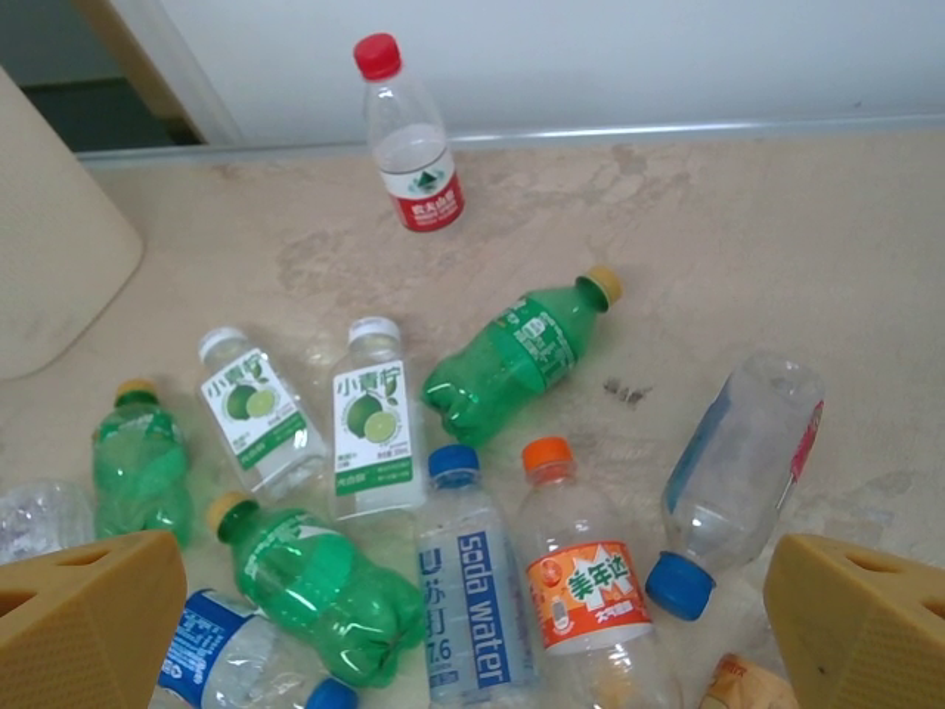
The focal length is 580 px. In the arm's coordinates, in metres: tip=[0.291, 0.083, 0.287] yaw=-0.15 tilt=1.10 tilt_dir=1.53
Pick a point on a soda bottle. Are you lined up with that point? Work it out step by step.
Soda bottle: at (609, 663)
Going straight down, the gripper lands at: (573, 696)
Error right in the picture ~ 0.018 m
Error up in the picture ~ 0.013 m
Picture right, in the arm's axes = (cos(yaw), sin(yaw)) = (cos(-0.15), sin(-0.15)) = (0.989, -0.149)
Picture up, in the arm's axes = (-sin(yaw), cos(yaw)) = (0.149, 0.989)
Move = error right * picture right + error up * picture up = 0.018 * (0.989, -0.149) + 0.013 * (0.149, 0.989) = (0.020, 0.010) m
Goal = tip + move = (0.291, 0.083) + (0.020, 0.010) = (0.311, 0.093) m
Length of the move = sqrt(0.020**2 + 0.010**2) = 0.022 m
Lined up (within 0.02 m)? 0.022 >= 0.02, so no
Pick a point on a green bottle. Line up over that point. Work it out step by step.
Green bottle: at (539, 338)
Going straight down, the gripper lands at: (573, 696)
Error right in the picture ~ -0.002 m
Error up in the picture ~ 0.201 m
Picture right, in the arm's axes = (cos(yaw), sin(yaw)) = (cos(-0.15), sin(-0.15)) = (0.989, -0.149)
Picture up, in the arm's axes = (-sin(yaw), cos(yaw)) = (0.149, 0.989)
Move = error right * picture right + error up * picture up = -0.002 * (0.989, -0.149) + 0.201 * (0.149, 0.989) = (0.028, 0.199) m
Goal = tip + move = (0.291, 0.083) + (0.028, 0.199) = (0.319, 0.282) m
Length of the move = sqrt(0.028**2 + 0.199**2) = 0.201 m
Lined up before moving (within 0.02 m)? 0.201 >= 0.02, so no
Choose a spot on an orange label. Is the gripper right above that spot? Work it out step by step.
Orange label: at (585, 590)
Going straight down, the gripper lands at: (573, 696)
Error right in the picture ~ 0.012 m
Error up in the picture ~ 0.044 m
Picture right, in the arm's axes = (cos(yaw), sin(yaw)) = (cos(-0.15), sin(-0.15)) = (0.989, -0.149)
Picture up, in the arm's axes = (-sin(yaw), cos(yaw)) = (0.149, 0.989)
Move = error right * picture right + error up * picture up = 0.012 * (0.989, -0.149) + 0.044 * (0.149, 0.989) = (0.018, 0.042) m
Goal = tip + move = (0.291, 0.083) + (0.018, 0.042) = (0.309, 0.125) m
Length of the move = sqrt(0.018**2 + 0.042**2) = 0.046 m
Lined up (within 0.02 m)? 0.046 >= 0.02, so no
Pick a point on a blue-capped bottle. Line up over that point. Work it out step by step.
Blue-capped bottle: at (480, 660)
Going straight down, the gripper lands at: (573, 696)
Error right in the picture ~ -0.043 m
Error up in the picture ~ 0.015 m
Picture right, in the arm's axes = (cos(yaw), sin(yaw)) = (cos(-0.15), sin(-0.15)) = (0.989, -0.149)
Picture up, in the arm's axes = (-sin(yaw), cos(yaw)) = (0.149, 0.989)
Move = error right * picture right + error up * picture up = -0.043 * (0.989, -0.149) + 0.015 * (0.149, 0.989) = (-0.040, 0.021) m
Goal = tip + move = (0.291, 0.083) + (-0.040, 0.021) = (0.251, 0.104) m
Length of the move = sqrt((-0.040)**2 + 0.021**2) = 0.045 m
Lined up before moving (within 0.02 m)? 0.045 >= 0.02, so no
